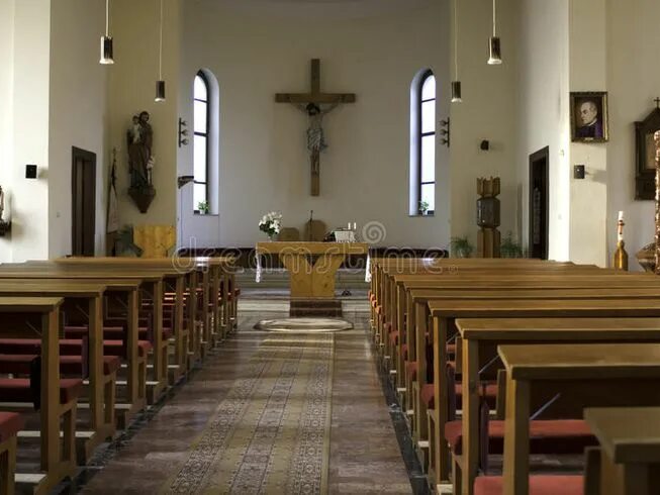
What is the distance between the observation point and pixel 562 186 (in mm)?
10053

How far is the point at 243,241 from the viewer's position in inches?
601

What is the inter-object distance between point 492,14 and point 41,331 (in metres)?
11.8

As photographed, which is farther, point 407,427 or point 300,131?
point 300,131

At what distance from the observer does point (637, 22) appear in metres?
9.92

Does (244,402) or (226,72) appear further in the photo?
(226,72)

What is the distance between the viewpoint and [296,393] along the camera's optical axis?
5063 millimetres

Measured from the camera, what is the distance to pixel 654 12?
9.93 m

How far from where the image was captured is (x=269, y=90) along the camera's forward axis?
15.5 metres

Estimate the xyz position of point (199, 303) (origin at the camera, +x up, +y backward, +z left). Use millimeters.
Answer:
(-508, -6974, 1181)

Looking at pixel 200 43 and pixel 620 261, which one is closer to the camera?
pixel 620 261

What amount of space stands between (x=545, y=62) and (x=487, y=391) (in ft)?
29.8

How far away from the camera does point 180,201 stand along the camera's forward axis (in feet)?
47.7

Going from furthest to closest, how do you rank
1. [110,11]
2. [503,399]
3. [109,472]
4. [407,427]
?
[110,11] → [407,427] → [109,472] → [503,399]

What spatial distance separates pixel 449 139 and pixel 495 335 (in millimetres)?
11812

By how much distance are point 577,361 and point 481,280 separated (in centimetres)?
295

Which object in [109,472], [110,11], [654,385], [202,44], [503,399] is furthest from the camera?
[202,44]

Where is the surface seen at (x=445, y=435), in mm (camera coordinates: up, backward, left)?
(-697, -2862, -426)

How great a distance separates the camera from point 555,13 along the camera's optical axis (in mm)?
10366

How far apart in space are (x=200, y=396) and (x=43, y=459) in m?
1.95

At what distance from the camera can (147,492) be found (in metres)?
3.10

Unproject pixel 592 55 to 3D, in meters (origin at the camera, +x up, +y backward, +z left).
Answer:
(2.39, -9.65, -3.26)

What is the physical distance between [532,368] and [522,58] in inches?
466
